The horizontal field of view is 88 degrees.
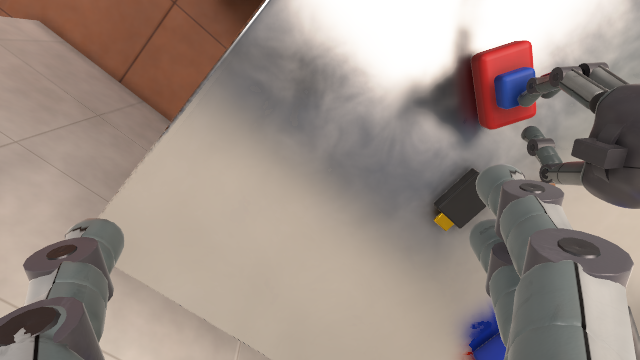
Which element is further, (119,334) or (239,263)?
(119,334)

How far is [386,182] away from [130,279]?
1.705ft

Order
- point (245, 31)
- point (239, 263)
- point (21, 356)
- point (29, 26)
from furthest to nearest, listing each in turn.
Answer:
point (29, 26) → point (239, 263) → point (245, 31) → point (21, 356)

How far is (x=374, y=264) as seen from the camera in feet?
1.605

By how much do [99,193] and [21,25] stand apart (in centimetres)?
72.3

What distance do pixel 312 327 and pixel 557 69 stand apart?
0.459 m

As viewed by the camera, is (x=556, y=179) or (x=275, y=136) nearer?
(x=556, y=179)

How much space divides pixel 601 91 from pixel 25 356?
0.357m

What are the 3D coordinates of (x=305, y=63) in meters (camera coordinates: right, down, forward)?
(-0.017, -0.134, 0.384)

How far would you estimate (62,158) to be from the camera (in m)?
0.740

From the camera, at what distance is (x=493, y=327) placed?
54.7cm

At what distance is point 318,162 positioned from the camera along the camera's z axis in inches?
16.86

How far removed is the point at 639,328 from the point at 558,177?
0.473m

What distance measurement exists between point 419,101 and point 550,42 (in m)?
0.163

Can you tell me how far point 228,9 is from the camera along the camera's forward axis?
114.8cm

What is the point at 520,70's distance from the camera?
0.358m

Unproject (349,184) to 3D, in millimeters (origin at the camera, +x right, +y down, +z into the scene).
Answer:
(39, 6, 442)

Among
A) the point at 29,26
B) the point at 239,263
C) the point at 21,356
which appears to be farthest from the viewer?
the point at 29,26

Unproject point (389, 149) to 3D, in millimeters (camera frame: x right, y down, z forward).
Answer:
(89, -39, 427)

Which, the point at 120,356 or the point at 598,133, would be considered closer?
the point at 598,133

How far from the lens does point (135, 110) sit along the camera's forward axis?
1141mm

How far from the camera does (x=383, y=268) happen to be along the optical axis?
493 mm

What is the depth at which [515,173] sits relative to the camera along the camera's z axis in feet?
0.383
